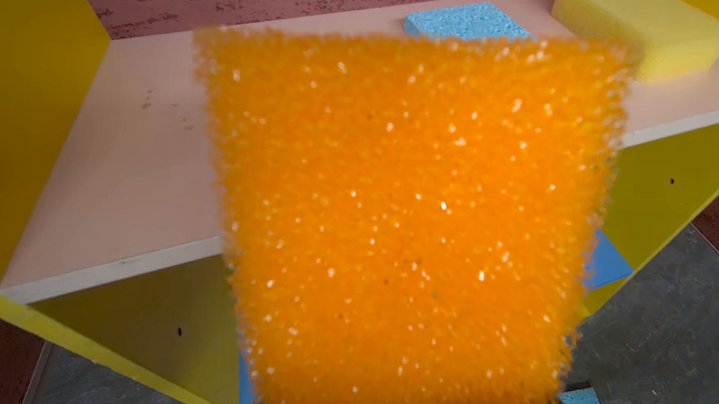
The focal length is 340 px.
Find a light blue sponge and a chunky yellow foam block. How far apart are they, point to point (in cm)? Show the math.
Light blue sponge: pixel (475, 21), depth ≈ 25.8 cm
Chunky yellow foam block: pixel (607, 4), depth ≈ 25.1 cm
Gap in the image plane ≈ 9.8 cm
Depth gap = 25.8 − 25.1 = 0.7 cm
Total distance = √(gap in the image plane² + depth gap²) = √(9.8² + 0.7²) = 9.8 cm
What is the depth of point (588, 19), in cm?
26.1
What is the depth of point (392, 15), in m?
0.295
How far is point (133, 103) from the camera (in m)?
0.209
